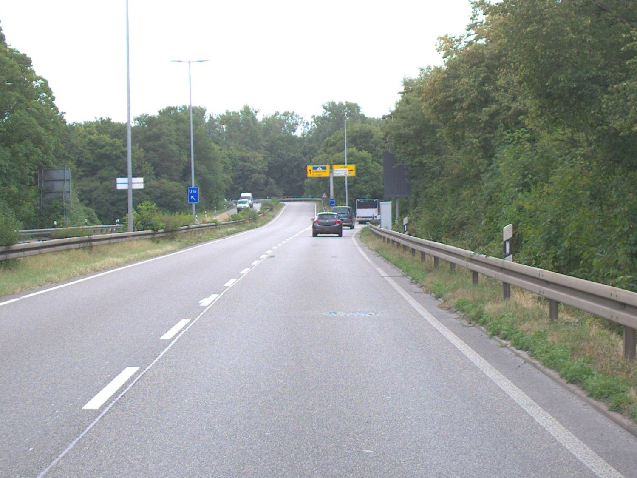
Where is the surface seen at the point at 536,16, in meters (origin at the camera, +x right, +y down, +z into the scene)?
(4.13, -4.18, 27.61)

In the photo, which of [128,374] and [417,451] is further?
[128,374]

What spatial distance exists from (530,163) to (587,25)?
2120 centimetres

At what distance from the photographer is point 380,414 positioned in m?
11.1

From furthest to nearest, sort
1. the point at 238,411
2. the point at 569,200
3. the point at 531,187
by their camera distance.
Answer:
the point at 531,187, the point at 569,200, the point at 238,411

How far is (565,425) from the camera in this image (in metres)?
10.5

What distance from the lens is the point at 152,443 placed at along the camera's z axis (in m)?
9.65

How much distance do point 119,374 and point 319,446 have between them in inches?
176

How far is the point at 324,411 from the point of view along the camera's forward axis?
36.7 ft

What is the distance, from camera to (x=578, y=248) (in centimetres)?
3558

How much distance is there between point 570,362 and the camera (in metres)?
13.4

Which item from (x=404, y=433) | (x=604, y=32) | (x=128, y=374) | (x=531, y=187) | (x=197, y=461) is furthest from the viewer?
(x=531, y=187)

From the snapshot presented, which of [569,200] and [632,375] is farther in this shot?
[569,200]

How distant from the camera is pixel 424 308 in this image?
22775 millimetres

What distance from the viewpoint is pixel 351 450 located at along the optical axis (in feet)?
30.8

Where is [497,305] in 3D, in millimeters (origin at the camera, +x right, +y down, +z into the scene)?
(2581, 951, 20983)

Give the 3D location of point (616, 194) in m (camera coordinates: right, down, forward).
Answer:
(6.75, -0.99, 33.05)

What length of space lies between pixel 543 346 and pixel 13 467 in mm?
7552

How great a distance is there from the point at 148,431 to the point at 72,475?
170 centimetres

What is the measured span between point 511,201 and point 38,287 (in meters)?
23.9

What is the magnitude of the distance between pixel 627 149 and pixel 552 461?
19984 millimetres

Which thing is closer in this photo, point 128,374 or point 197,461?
point 197,461

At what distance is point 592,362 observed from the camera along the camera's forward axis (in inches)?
523
